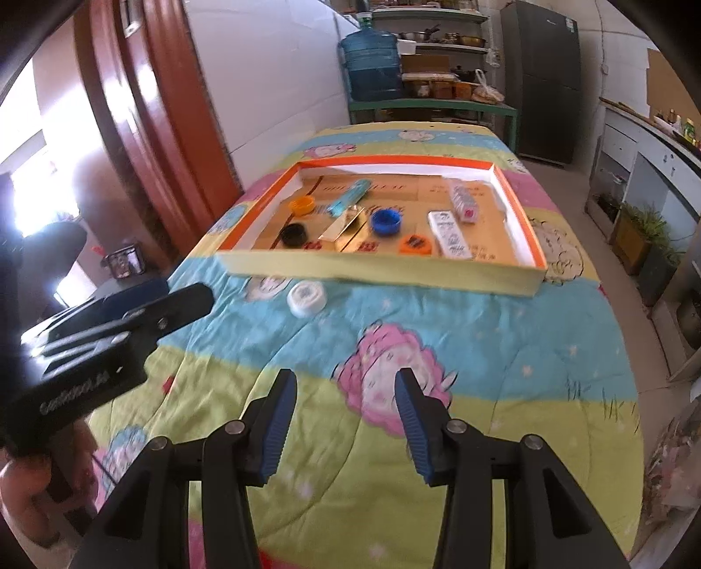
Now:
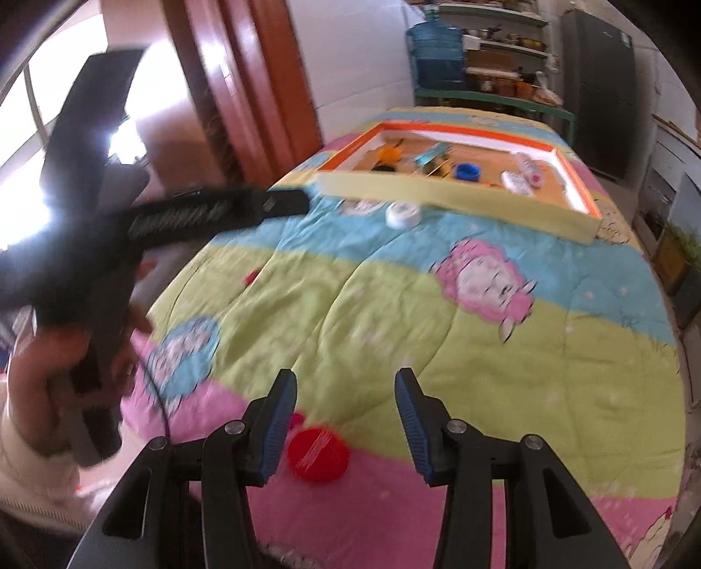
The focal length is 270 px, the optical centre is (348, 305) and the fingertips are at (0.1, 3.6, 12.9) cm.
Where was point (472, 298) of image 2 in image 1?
[377, 408]
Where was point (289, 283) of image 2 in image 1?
[200, 395]
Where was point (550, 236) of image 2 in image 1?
[483, 296]
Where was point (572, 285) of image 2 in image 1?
[506, 363]
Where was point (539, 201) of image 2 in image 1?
[469, 260]
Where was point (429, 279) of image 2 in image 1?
[331, 386]
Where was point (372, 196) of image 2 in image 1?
[277, 273]
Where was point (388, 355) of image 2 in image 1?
[290, 480]
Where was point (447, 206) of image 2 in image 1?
[358, 278]
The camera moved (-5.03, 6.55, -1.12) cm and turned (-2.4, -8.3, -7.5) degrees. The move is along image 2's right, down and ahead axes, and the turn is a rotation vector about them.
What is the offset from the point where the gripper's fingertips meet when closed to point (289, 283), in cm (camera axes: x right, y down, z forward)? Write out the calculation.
Match in image 1: (200, 395)
Lens distortion: too large to triangulate
Depth ~ 20.7 cm
Right of the camera = (x - centre x) * depth / focal length = (289 - 348) * 20.7 / 270 = -4.5 cm
Down from the camera = (y - centre y) * depth / focal length = (283 - 305) * 20.7 / 270 = -1.7 cm
From the fingertips = (right, down, depth) - fingertips = (-4.5, -1.7, 20.7) - (0.1, 3.6, 12.9) = (-4.6, -5.3, 7.8) cm
Between the fingers? no
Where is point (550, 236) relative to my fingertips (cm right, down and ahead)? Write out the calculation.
Match in image 1: (483, 296)
Lens distortion: too large to triangulate
Depth ~ 19.1 cm
Right of the camera ~ 18.7 cm
Down from the camera ~ -6.4 cm
From the fingertips = (right, down, depth) - fingertips = (18.7, -6.4, 19.1) - (0.1, 3.6, 12.9) = (18.6, -10.0, 6.2) cm
Between the fingers? no
